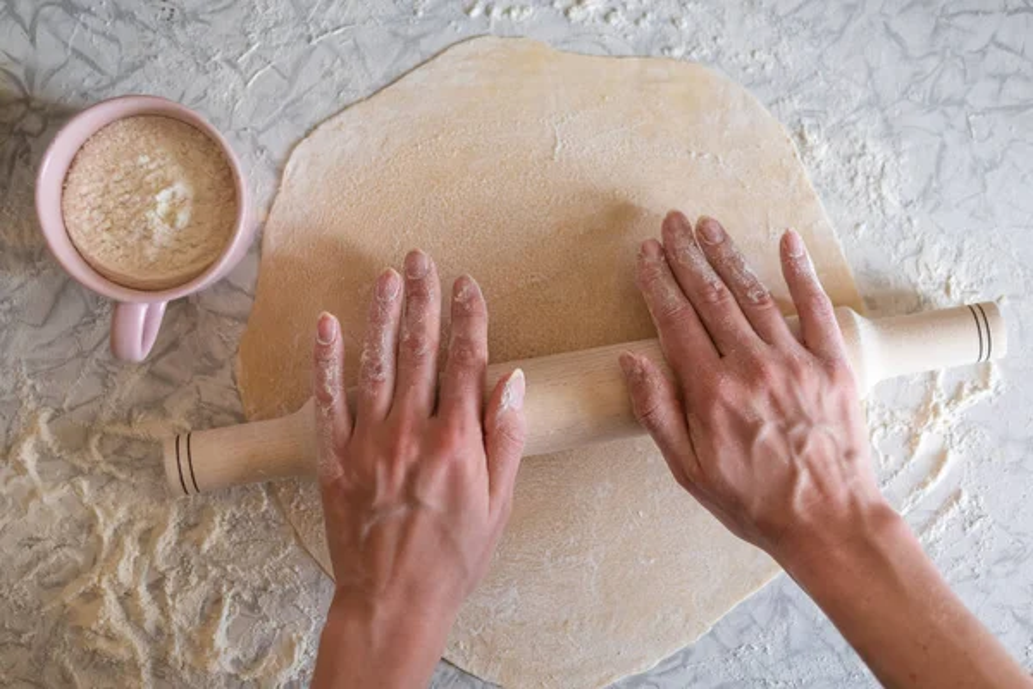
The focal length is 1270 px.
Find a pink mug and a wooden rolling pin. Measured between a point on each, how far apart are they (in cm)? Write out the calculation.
Pink mug: pixel (129, 300), depth ≈ 63.9 cm
Wooden rolling pin: pixel (584, 398), depth ≈ 62.5 cm
Offset across the image ≈ 23.4 cm
Depth offset = 63.9 − 62.5 = 1.4 cm
Total distance = √(offset across the image² + depth offset²) = √(23.4² + 1.4²) = 23.4 cm
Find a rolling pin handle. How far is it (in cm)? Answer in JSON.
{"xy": [179, 465], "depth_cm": 63.5}
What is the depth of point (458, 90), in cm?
69.2
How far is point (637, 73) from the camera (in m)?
0.699
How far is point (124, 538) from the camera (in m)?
0.690
